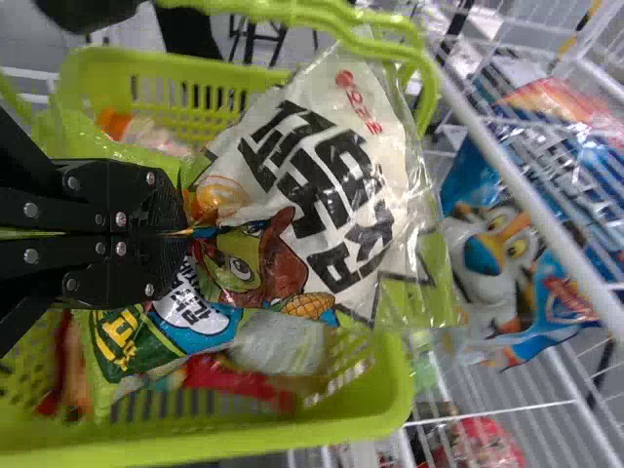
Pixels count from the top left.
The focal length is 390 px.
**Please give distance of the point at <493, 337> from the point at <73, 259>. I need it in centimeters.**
roughly 43.0 cm

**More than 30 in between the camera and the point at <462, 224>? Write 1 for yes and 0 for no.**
0

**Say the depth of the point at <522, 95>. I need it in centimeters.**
The camera is 44.6 cm from the point at <522, 95>.

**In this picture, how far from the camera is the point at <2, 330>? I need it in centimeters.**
Close to 9.3 cm.

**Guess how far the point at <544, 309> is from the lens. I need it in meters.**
Roughly 0.383 m from the viewpoint.

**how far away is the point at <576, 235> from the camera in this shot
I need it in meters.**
Looks like 0.363 m.

